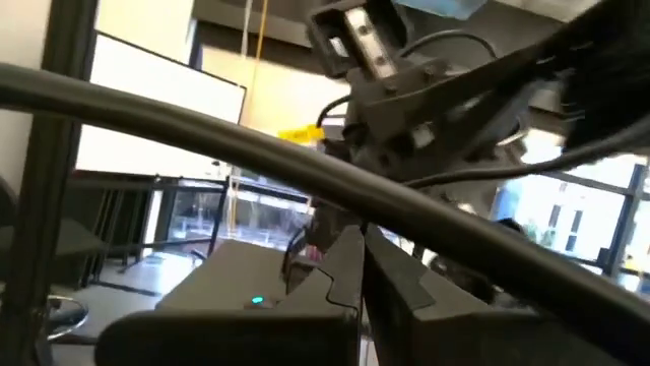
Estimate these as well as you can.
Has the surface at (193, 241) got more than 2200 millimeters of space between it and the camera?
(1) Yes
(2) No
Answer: 1
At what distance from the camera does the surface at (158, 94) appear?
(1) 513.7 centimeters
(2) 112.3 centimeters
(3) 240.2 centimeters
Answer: 3
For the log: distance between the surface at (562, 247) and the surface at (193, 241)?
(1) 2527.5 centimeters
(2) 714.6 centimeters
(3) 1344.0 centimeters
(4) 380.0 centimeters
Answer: 4
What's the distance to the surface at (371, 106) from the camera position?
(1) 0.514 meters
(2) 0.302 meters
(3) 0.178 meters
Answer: 3
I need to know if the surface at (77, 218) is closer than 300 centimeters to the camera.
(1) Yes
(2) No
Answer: 1
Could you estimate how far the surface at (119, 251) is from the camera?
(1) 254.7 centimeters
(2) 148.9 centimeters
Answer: 1
